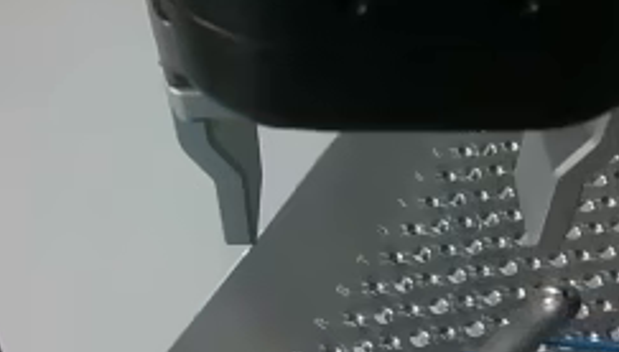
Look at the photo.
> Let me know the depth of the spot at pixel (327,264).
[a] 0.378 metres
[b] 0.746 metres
[a]
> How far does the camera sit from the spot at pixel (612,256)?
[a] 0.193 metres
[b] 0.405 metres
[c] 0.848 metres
[b]
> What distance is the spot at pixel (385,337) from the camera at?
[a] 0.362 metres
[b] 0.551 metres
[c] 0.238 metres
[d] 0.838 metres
[a]
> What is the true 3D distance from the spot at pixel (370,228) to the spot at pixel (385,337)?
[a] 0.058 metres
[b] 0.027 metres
[a]
